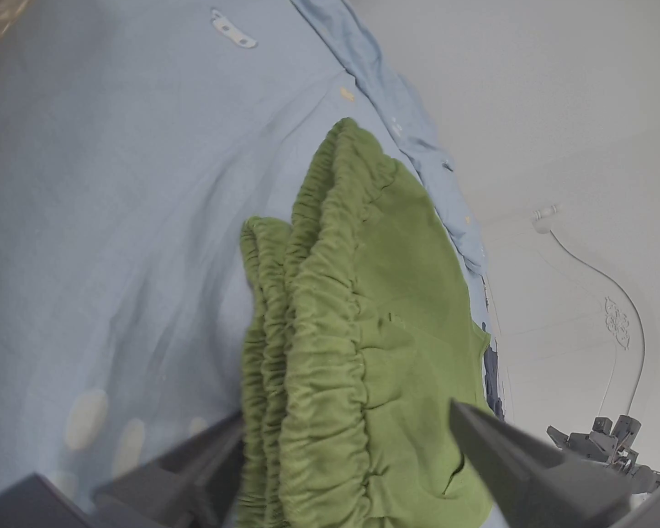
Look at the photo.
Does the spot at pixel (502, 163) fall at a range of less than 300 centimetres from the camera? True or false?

true

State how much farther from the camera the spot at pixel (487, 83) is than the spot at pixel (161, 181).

I'd say 92.3 centimetres.

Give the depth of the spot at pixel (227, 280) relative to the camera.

8.4 centimetres or so.

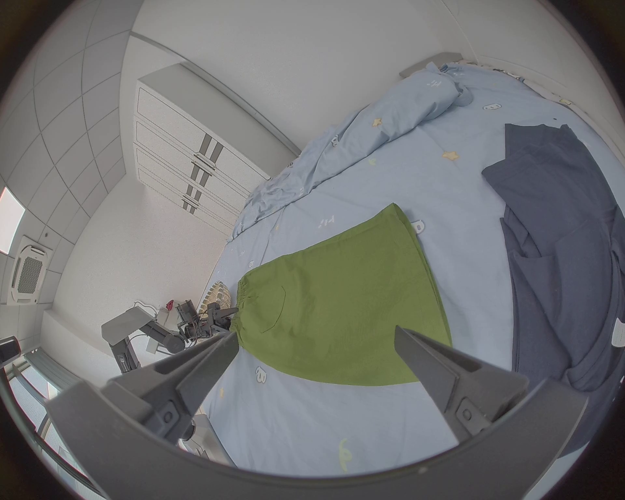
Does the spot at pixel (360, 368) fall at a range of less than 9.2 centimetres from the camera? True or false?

false

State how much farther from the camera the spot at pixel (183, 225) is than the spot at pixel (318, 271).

I'd say 186.4 centimetres.

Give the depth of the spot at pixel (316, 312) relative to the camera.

29.0 centimetres or so.

